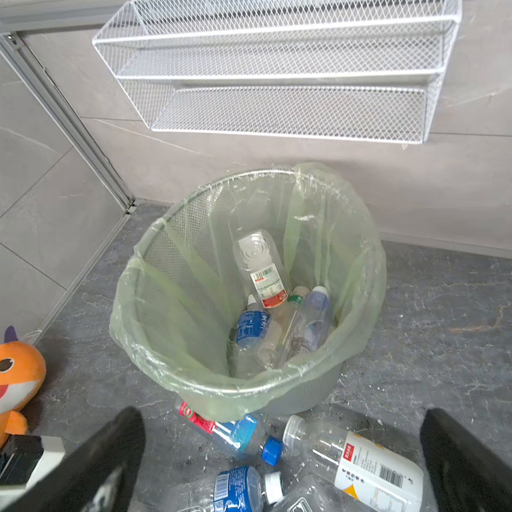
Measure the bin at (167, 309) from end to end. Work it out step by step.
True span: about 26.7 cm
Edge pixels: (176, 392), (341, 177)
Span in pixels = sqrt((341 - 176)^2 + (392 - 177)^2) = 271 px
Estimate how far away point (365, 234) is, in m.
0.293
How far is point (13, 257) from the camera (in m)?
0.606
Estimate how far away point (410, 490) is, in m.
0.346
